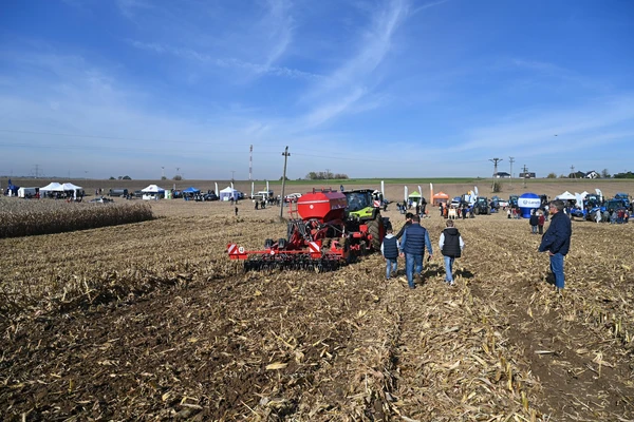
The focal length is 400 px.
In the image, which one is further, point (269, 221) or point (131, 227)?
point (269, 221)

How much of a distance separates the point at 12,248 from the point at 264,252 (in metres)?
12.8

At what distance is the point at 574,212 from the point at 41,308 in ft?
125

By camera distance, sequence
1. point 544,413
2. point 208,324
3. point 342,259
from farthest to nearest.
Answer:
point 342,259
point 208,324
point 544,413

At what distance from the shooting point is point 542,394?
4379mm

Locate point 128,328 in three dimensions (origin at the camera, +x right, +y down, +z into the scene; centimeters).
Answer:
(-315, 197, 669)

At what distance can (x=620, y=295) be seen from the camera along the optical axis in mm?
7816

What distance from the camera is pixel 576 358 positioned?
5320 millimetres

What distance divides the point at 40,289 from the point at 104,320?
253 cm

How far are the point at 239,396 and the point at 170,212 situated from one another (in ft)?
126

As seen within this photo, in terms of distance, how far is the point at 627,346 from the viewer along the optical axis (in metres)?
5.51

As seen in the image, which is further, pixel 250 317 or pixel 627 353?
pixel 250 317

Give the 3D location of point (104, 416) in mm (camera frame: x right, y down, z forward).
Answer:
(-2206, 2130, 4145)

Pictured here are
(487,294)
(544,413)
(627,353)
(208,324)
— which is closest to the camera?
(544,413)

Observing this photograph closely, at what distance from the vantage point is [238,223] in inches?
1147

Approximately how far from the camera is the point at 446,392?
4477 mm

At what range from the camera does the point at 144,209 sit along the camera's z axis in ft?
102

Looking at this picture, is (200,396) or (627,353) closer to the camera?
(200,396)

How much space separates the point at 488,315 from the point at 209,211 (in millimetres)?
38978

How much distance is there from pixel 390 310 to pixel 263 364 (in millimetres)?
2959

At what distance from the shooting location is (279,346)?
228 inches

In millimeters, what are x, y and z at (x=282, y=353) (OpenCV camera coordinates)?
(-474, 1977, 5523)

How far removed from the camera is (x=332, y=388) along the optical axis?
15.2 ft
